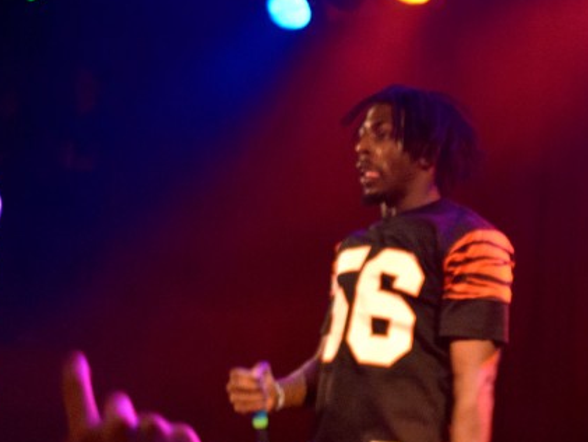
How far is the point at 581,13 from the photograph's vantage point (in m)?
7.50

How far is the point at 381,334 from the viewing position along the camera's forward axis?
367 centimetres

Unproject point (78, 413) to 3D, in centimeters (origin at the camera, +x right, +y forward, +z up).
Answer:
(-20, 124, -18)

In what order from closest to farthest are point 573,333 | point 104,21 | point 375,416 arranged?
1. point 375,416
2. point 573,333
3. point 104,21

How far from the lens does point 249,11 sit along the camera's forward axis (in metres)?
8.72

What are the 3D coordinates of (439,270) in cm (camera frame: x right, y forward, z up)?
(41, 371, -14)

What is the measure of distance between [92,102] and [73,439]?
776 cm

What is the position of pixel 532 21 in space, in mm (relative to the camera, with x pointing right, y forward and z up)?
(1425, 7732, 1191)

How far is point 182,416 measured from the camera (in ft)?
28.7

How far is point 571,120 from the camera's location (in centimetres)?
748

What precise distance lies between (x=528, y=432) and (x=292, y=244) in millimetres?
2118

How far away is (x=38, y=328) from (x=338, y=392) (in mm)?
5664

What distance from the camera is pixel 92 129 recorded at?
889 cm

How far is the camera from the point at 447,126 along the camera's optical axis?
406 centimetres

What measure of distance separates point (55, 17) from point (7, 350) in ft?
7.29

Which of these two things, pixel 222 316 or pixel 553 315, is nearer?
pixel 553 315

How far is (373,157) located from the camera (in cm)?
400

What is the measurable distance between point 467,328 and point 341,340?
0.38 meters

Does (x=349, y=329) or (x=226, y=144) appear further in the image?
(x=226, y=144)

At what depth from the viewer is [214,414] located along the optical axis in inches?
343

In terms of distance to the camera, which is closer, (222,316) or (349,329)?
(349,329)

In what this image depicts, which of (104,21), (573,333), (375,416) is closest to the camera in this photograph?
(375,416)

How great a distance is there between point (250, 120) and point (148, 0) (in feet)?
3.39
